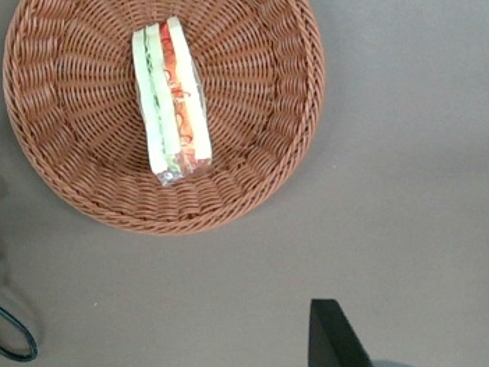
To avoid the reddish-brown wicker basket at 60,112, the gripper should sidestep right.
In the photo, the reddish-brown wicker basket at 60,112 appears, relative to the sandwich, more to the left.
